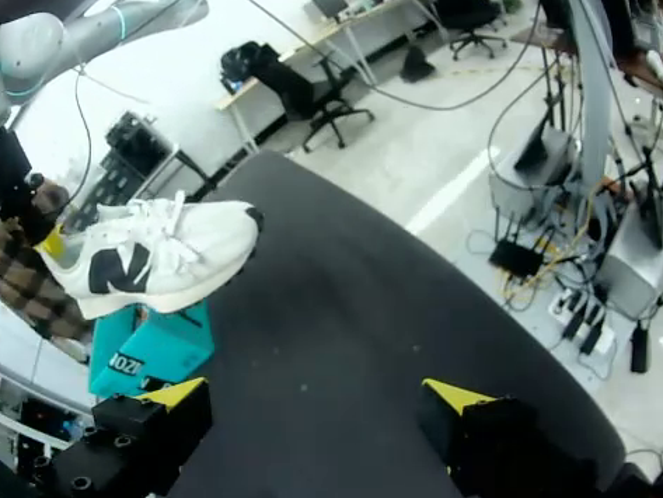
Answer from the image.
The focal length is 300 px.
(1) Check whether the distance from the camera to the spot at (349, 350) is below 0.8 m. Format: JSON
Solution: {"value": true}
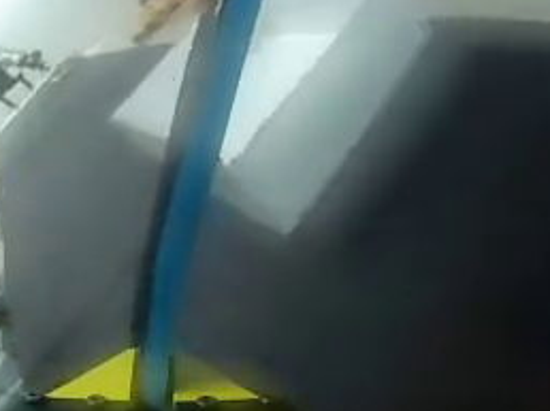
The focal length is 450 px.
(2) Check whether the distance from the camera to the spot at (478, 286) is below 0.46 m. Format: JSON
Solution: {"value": true}
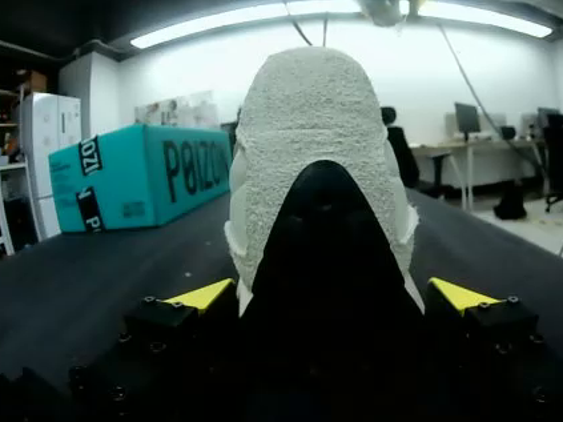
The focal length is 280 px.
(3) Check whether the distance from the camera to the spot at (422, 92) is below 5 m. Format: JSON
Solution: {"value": true}
